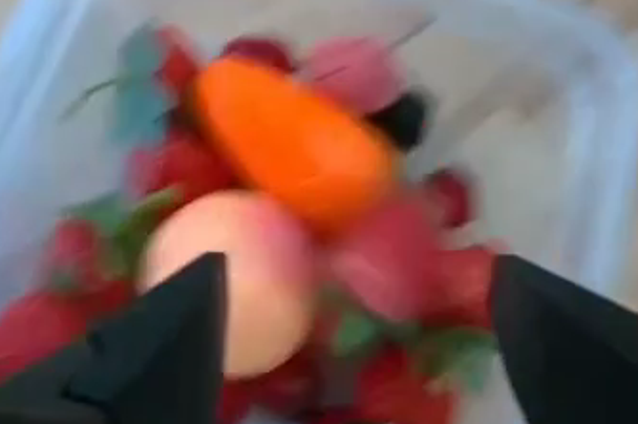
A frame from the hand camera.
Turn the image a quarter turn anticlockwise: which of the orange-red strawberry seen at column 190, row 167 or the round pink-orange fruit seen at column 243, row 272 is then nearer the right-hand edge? The round pink-orange fruit
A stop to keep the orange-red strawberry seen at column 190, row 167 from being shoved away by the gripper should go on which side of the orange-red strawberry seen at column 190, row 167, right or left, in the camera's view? Left
